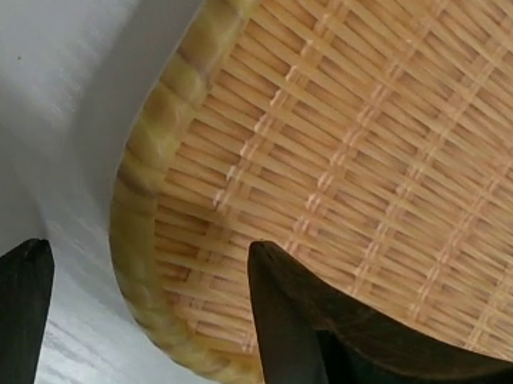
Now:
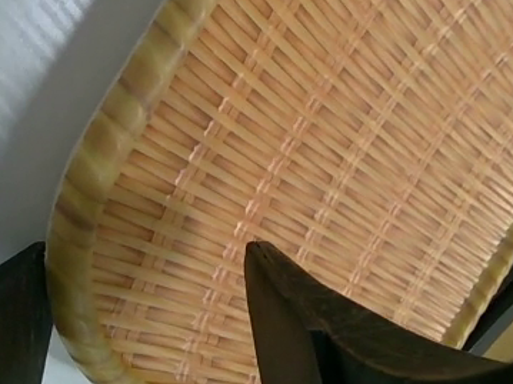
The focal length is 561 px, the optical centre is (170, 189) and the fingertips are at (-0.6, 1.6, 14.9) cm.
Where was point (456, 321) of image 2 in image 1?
out of view
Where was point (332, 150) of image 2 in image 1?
[416, 120]
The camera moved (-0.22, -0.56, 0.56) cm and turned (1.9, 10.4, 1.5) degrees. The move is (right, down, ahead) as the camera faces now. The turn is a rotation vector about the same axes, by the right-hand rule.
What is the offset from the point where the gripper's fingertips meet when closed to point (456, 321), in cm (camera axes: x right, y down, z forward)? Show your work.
Same point in image 1: out of view, so can't triangulate
Depth ≈ 23.8 cm
Right of the camera ≈ 12.3 cm
Down from the camera ≈ 5.7 cm
From the fingertips = (right, down, depth) − fingertips = (12.3, 5.7, 23.8) − (-0.6, 1.6, 14.9) = (12.9, 4.1, 8.9) cm
Between the fingers? no
